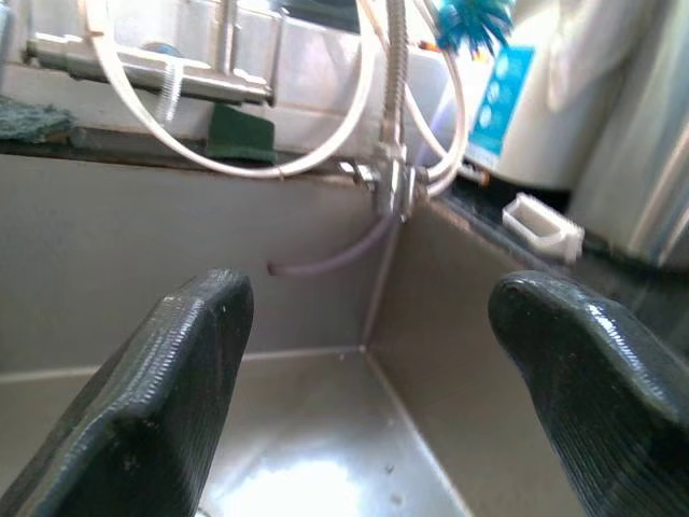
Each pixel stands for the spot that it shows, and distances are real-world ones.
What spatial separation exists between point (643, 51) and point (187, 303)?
406 millimetres

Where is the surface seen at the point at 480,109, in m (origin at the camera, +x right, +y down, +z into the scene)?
(0.139, -0.155, 0.452)

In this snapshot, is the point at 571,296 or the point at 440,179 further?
the point at 440,179

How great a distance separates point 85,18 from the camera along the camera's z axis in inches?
11.83

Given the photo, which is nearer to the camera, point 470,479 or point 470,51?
point 470,51

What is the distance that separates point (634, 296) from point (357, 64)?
0.320 meters

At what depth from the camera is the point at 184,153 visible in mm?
341

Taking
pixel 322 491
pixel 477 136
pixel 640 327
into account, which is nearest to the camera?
pixel 640 327

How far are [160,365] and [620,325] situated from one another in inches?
2.76

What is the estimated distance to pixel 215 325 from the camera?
77 millimetres

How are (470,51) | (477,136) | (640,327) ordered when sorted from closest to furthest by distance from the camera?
(640,327) → (470,51) → (477,136)

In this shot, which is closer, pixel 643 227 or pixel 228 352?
pixel 228 352

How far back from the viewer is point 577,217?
38.0 cm

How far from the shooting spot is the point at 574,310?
74mm

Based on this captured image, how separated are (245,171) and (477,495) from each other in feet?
1.105

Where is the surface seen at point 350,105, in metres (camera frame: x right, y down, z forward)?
(0.002, -0.157, 0.445)

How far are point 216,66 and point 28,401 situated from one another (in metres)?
0.332

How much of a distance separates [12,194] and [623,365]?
0.395 metres

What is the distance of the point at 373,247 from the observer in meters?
0.471

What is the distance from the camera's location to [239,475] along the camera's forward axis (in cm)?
36.5

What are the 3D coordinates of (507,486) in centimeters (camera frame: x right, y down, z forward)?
(12.3, 17.7, 33.1)

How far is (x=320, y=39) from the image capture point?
0.411 m

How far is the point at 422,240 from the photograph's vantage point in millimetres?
426
